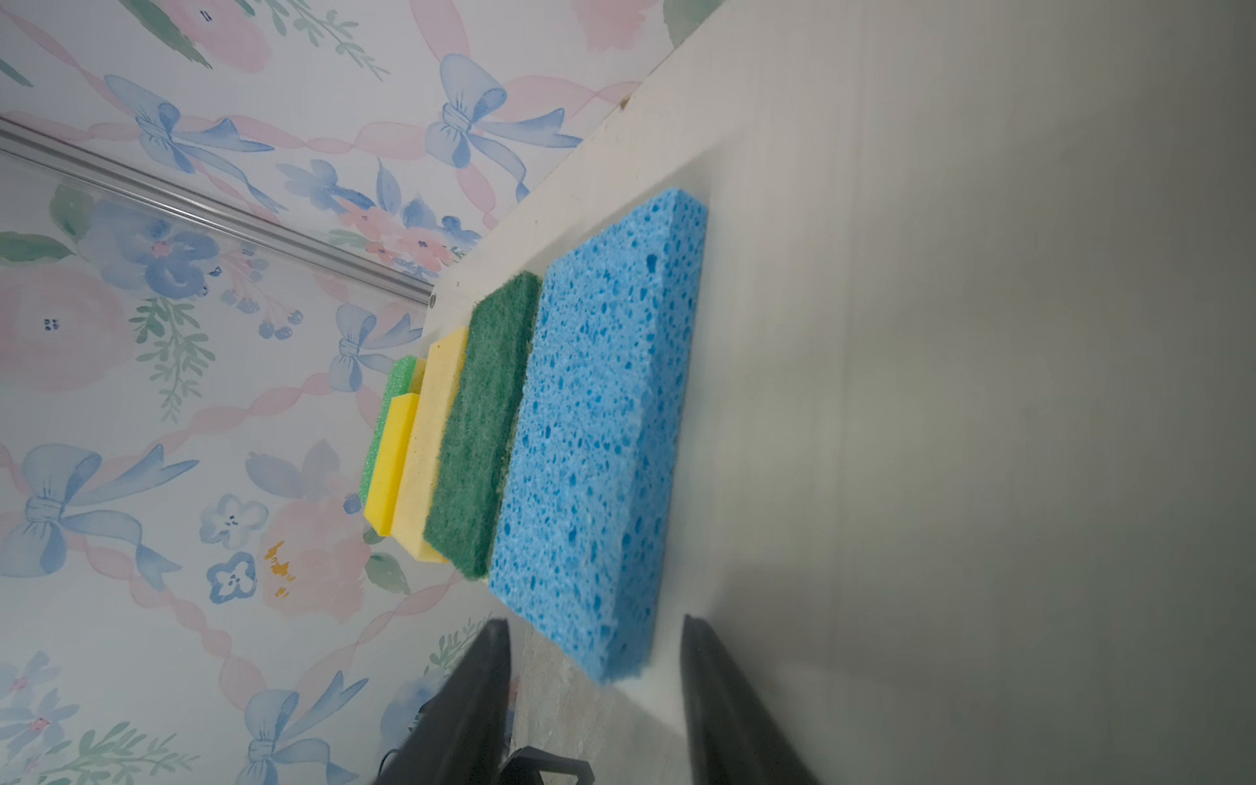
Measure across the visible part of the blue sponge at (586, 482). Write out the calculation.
True span ≈ 11.9 cm
Endpoints: (564, 650), (623, 220)
Span in pixels = √((623 − 564)² + (650 − 220)²) = 434 px
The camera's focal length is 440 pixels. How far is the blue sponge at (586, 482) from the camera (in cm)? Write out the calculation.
Distance from the camera = focal length × true span / span in pixels = 440 × 11.9 / 434 = 12.1 cm
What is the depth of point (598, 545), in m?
0.115
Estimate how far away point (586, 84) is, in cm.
40.3
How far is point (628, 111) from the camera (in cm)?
18.5
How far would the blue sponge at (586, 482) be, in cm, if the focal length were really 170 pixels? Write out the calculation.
Distance from the camera = focal length × true span / span in pixels = 170 × 11.9 / 434 = 4.7 cm
